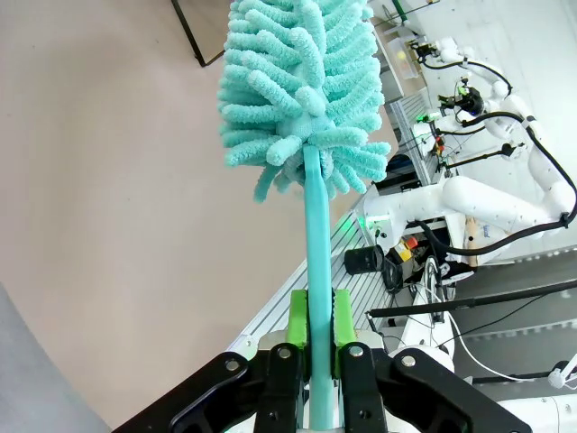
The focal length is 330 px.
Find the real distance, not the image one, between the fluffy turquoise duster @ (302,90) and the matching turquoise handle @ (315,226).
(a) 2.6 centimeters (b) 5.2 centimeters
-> b
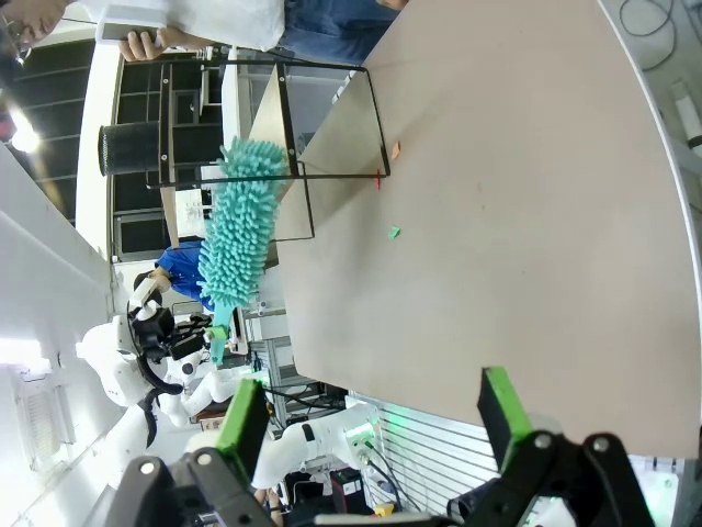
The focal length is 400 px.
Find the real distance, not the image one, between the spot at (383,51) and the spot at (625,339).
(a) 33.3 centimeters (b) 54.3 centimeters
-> b
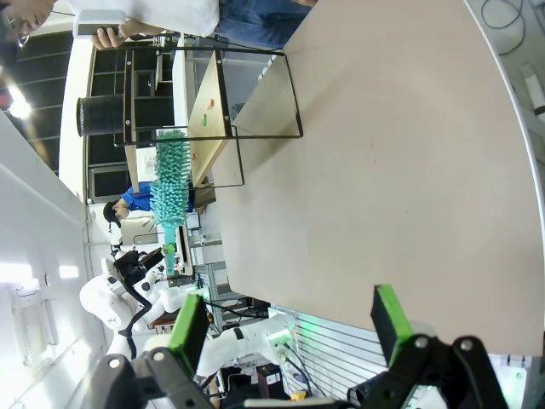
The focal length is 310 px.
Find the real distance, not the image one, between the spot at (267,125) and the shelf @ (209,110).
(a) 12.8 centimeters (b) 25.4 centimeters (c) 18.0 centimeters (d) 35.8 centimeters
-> c
